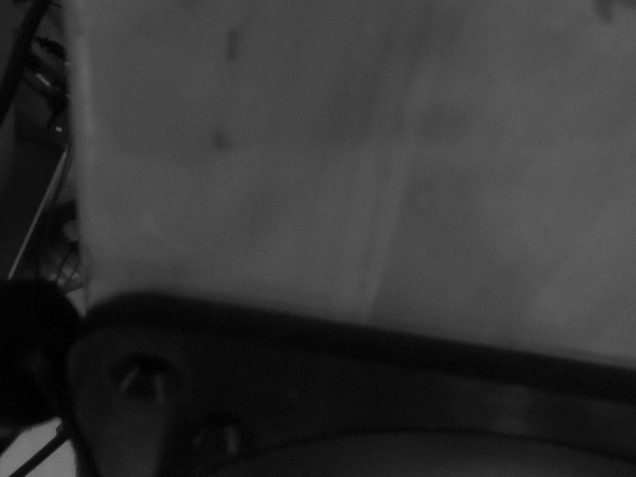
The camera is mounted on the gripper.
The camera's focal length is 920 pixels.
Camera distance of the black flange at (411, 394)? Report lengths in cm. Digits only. 13.5
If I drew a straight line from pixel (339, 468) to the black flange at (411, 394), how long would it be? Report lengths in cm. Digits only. 1.6
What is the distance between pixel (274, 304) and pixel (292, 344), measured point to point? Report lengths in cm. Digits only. 0.6
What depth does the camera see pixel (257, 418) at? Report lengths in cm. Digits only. 14.3
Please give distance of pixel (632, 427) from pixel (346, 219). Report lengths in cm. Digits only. 5.3
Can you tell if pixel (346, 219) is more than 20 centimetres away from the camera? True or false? False.
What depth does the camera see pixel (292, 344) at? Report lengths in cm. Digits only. 13.1
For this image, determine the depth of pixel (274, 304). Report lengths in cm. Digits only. 13.2
